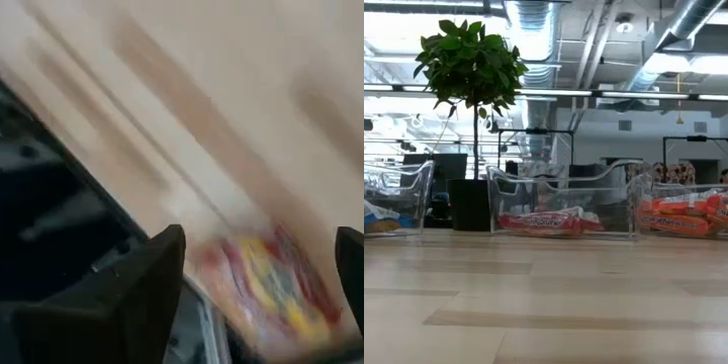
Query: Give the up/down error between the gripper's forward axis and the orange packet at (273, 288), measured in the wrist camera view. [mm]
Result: down 139 millimetres
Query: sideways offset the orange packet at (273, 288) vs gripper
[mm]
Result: right 28 millimetres
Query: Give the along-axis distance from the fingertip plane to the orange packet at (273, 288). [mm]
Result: 152 millimetres
